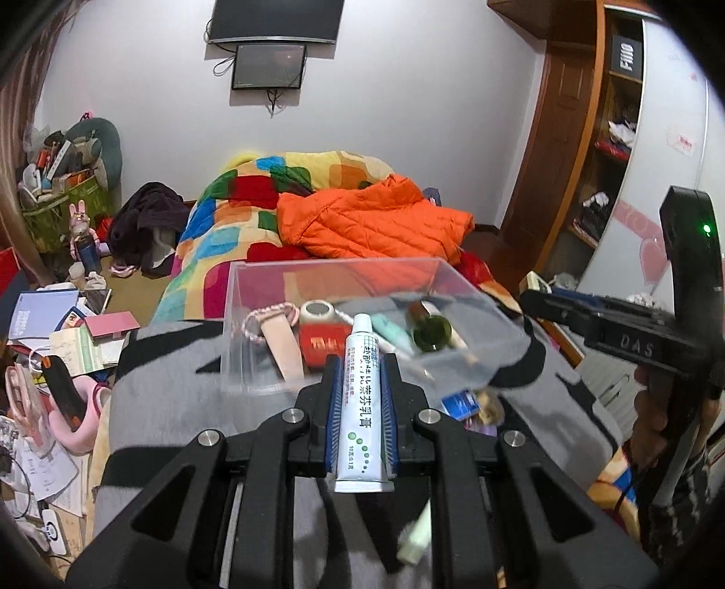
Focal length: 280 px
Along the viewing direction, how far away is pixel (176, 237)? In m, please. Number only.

0.75

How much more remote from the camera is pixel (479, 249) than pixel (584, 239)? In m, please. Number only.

1.01

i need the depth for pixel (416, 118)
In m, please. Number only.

1.60

